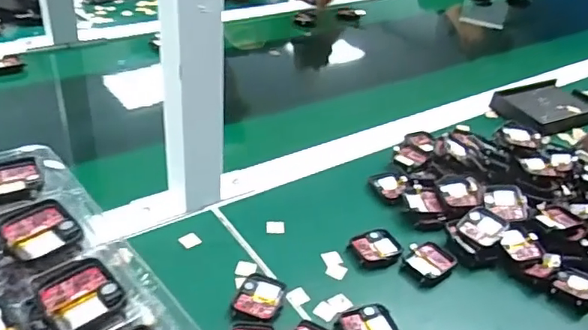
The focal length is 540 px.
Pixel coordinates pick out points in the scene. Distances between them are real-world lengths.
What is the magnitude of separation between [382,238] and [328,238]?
5.1 centimetres

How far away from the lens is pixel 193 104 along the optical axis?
0.464 metres

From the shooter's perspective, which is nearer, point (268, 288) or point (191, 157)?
point (268, 288)

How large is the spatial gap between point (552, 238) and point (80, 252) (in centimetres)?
41.8

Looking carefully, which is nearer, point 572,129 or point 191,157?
point 191,157

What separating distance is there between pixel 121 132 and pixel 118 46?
5.95 inches

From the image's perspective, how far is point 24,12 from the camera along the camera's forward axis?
34.15 inches

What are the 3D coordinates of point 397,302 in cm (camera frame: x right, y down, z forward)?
(8.8, 11.7, 46.2)

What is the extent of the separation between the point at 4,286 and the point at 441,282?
348 mm

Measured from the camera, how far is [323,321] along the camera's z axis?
0.433 meters

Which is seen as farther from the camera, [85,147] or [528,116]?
[85,147]

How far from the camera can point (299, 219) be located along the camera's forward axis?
0.536 meters

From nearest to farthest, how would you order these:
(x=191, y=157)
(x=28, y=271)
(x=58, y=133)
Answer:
(x=28, y=271), (x=191, y=157), (x=58, y=133)

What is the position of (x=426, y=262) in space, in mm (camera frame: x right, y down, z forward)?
(119, 88, 490)

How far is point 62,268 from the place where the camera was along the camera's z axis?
0.957ft

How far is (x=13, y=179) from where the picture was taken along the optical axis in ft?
1.125

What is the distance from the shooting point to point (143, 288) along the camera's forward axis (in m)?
0.282

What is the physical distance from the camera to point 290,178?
584 mm

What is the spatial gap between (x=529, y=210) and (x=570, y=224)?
0.037 metres

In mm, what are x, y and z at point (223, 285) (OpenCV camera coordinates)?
(-59, 100, 453)

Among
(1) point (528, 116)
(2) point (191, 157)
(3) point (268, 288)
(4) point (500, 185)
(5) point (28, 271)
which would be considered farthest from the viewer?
(1) point (528, 116)

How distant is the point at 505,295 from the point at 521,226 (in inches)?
3.10

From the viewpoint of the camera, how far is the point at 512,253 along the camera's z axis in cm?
50.4
